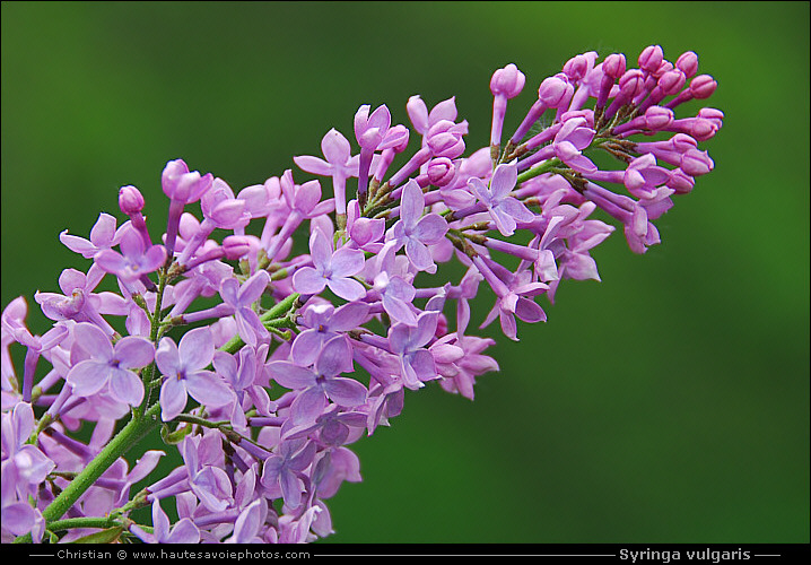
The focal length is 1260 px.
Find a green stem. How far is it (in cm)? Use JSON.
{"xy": [99, 464], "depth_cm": 24.5}
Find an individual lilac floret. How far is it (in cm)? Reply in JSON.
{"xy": [320, 380], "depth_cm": 24.3}
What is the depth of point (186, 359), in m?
0.232
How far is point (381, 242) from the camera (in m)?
0.251
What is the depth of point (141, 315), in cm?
25.0
